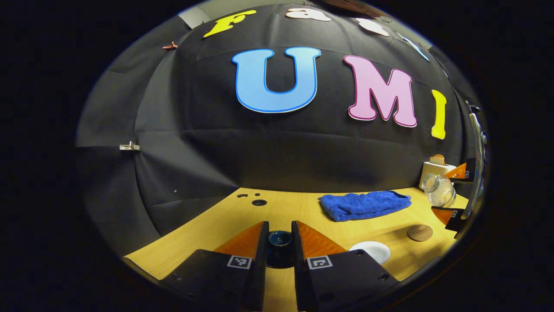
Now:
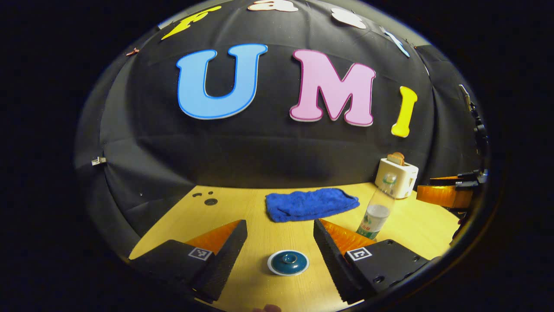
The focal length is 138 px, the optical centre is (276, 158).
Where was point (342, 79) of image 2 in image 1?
[387, 82]
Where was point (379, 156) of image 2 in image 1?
[422, 160]
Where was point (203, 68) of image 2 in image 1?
[262, 65]
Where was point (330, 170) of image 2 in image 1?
[380, 172]
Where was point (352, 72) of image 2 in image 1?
[393, 77]
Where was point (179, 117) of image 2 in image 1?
[235, 111]
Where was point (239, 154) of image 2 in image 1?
[297, 151]
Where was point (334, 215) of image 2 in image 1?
[391, 213]
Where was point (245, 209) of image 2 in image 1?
[299, 211]
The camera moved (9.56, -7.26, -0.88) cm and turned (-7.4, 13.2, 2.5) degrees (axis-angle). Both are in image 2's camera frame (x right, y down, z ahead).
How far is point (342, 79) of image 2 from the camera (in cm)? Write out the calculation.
Same point in image 1: (387, 82)
Lens distortion: too large to triangulate
Depth ~ 36.1 cm
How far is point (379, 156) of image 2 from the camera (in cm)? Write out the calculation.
Same point in image 1: (422, 160)
Lens distortion: too large to triangulate
Depth ~ 51.2 cm
